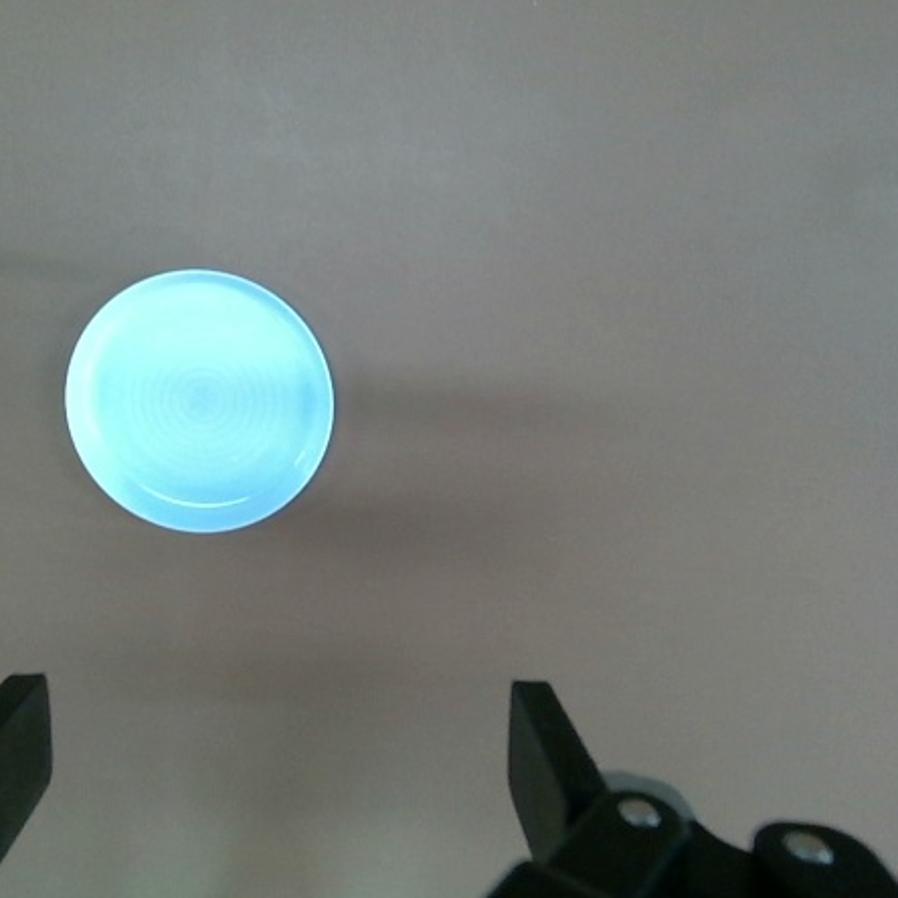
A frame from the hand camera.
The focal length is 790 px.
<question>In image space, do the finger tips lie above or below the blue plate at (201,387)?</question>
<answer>below</answer>
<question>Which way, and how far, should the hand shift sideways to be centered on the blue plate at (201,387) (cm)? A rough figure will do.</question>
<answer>8 left</answer>
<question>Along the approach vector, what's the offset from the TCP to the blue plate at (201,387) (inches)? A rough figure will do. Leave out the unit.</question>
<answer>16</answer>
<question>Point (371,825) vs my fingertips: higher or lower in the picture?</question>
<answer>lower</answer>
